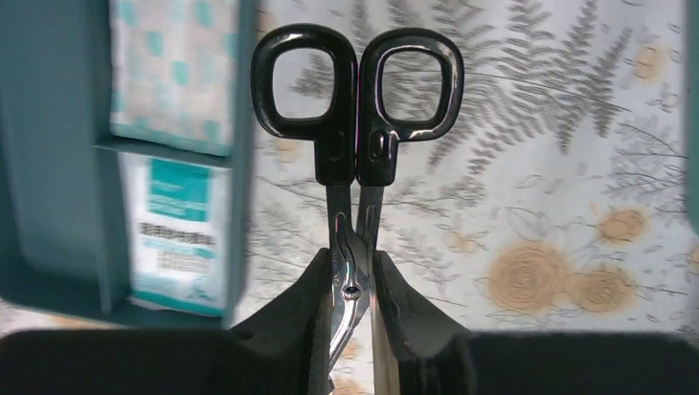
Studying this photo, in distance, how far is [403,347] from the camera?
0.204 feet

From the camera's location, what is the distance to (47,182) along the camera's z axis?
0.812 ft

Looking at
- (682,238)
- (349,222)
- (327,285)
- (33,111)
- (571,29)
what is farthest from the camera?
(33,111)

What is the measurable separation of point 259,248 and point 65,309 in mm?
123

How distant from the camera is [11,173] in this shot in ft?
0.814

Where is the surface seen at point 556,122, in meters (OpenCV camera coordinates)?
(0.102, -0.037, 0.201)

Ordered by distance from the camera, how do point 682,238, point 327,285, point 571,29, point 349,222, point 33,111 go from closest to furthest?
point 327,285
point 349,222
point 571,29
point 682,238
point 33,111

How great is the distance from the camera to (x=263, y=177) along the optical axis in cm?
23.0

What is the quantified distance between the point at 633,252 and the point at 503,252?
68 millimetres

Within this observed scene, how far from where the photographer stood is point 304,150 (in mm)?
223

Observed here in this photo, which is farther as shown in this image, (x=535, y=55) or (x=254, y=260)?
(x=254, y=260)

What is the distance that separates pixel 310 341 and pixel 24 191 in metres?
0.265

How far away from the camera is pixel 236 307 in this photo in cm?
25.0

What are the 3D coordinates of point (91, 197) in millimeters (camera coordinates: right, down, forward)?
(-154, 0, 247)

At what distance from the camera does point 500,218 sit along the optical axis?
0.220 meters

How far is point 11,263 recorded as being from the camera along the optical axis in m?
0.256

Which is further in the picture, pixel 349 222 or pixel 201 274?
pixel 201 274

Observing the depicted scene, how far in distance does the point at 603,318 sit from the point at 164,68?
274mm

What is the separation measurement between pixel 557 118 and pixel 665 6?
6.3cm

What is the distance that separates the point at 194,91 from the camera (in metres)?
0.212

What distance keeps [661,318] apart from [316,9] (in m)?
0.249

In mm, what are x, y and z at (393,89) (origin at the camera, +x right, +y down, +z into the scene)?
(22, -54, 207)

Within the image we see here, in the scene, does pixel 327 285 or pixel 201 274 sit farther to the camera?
pixel 201 274
